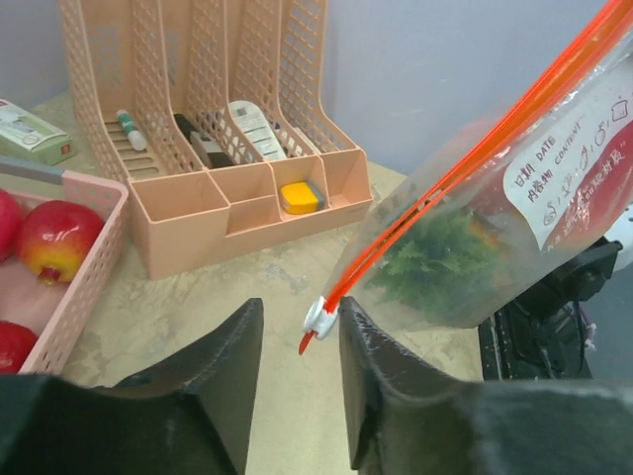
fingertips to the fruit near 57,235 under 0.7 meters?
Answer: Yes.
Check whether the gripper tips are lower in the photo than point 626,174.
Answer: Yes.
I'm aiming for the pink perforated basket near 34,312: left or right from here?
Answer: Left.
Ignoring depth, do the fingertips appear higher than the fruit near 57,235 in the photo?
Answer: No.
